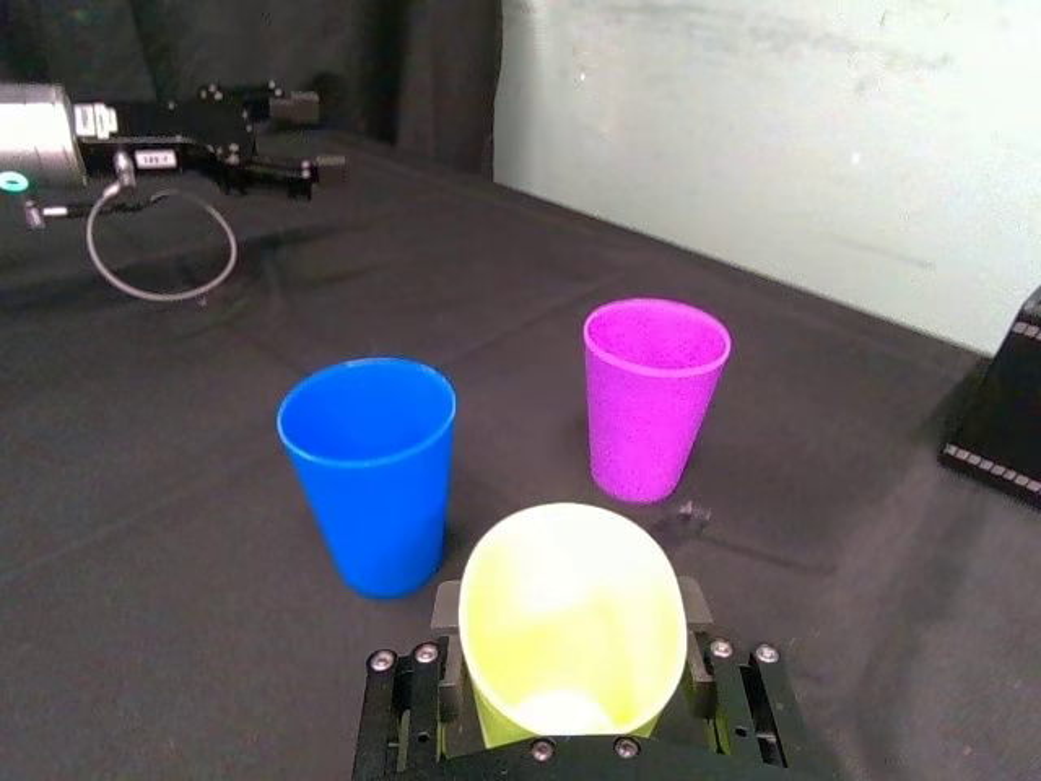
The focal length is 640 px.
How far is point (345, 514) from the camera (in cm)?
22.7
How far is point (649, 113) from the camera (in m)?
0.833
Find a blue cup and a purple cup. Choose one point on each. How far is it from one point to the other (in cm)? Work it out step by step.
Blue cup: pixel (371, 472), depth ≈ 21.1 cm
Purple cup: pixel (654, 401), depth ≈ 26.5 cm
Difference across the image ≈ 10.7 cm
Depth difference = 26.5 − 21.1 = 5.4 cm
Distance = √(difference across the image² + depth difference²) = √(10.7² + 5.4²) = 12.0 cm
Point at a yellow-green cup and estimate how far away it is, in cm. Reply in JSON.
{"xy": [571, 627], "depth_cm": 18.3}
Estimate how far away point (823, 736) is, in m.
0.221
